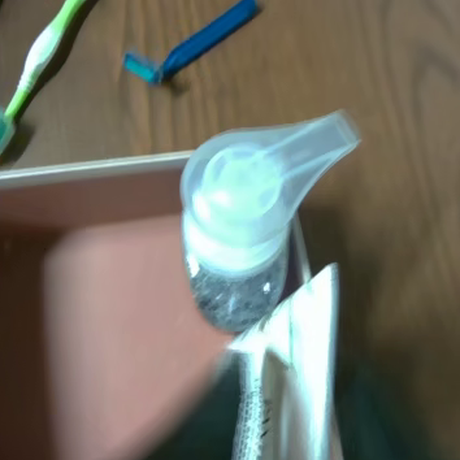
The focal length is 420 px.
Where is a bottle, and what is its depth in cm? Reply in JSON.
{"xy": [255, 169], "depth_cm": 12.5}
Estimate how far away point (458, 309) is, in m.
0.304
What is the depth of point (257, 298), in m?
0.179
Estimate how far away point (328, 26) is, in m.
0.346
